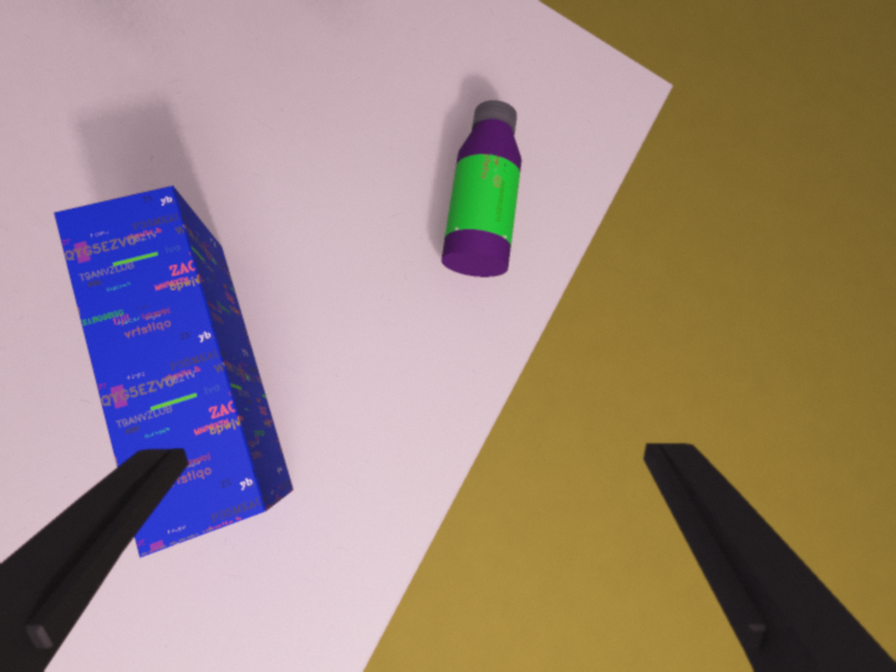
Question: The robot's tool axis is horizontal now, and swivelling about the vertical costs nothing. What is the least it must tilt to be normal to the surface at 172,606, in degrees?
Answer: ~90 degrees

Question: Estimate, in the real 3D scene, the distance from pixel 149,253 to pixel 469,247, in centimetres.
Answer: ~16.8 centimeters

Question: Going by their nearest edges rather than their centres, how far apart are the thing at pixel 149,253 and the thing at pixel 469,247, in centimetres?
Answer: ~12.9 centimeters

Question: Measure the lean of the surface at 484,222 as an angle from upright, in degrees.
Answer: ~88 degrees

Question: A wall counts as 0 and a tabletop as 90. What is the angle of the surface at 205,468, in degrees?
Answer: ~90 degrees

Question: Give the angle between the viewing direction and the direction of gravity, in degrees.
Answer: ~14 degrees

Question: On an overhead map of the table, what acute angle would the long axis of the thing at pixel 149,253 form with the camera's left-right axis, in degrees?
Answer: ~71 degrees

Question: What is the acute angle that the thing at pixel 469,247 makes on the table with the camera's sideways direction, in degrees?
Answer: ~82 degrees

